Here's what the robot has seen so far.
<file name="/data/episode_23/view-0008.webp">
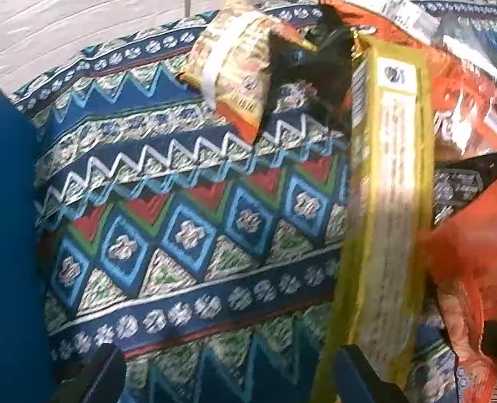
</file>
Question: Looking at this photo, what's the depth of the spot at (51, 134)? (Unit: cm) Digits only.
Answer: 22

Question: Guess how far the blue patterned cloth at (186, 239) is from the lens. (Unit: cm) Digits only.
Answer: 18

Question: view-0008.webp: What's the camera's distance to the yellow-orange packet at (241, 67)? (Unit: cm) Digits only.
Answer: 19

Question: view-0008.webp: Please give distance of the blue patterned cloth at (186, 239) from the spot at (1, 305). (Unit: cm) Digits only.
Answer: 10

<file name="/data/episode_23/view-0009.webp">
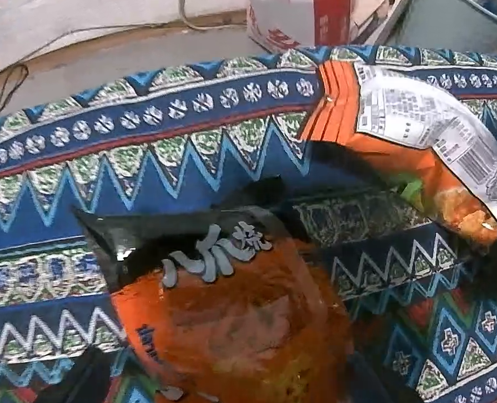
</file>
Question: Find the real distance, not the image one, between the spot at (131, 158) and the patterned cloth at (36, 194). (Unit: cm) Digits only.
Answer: 6

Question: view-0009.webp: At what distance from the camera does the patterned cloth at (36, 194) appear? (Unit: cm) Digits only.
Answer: 17

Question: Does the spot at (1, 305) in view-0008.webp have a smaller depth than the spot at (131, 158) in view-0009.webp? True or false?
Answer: True

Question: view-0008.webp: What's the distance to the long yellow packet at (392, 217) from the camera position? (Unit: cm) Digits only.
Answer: 13

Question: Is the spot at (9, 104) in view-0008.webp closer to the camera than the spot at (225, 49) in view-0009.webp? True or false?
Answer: True

